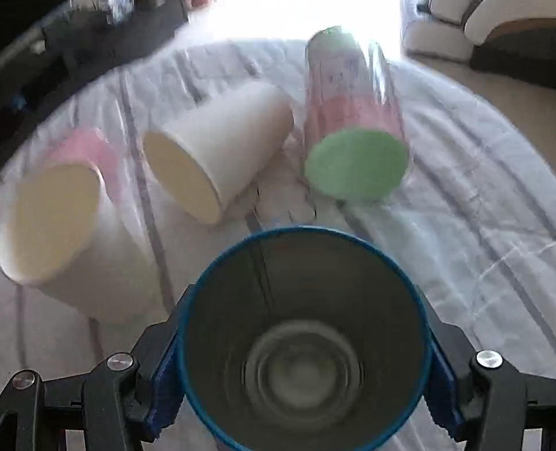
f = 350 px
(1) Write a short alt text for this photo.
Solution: Several cups sit on a pale, striped, wrinkled surface, seen from a camera above a black gripper.
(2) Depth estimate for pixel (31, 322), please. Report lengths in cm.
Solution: 21.0 cm
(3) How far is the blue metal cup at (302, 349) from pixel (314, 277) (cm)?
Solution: 2.9 cm
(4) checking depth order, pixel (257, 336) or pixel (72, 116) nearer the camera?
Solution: Pixel (257, 336)
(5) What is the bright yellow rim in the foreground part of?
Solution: The rim in the foreground is blue rather than yellow, and it belongs to a round, dark-looking cup-like object.
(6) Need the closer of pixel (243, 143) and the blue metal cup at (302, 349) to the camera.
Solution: The blue metal cup at (302, 349)
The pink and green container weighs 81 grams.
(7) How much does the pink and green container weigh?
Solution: It weighs 81 grams.
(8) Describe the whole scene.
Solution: A round, cup-like object with a blue rim fills the lower middle of the view, between the black parts of a gripper. Behind it are pale cups and a pink and green container, some of them tilted or lying down. They rest on a pale, wrinkled covering with dark stripes, and the background is blurry.
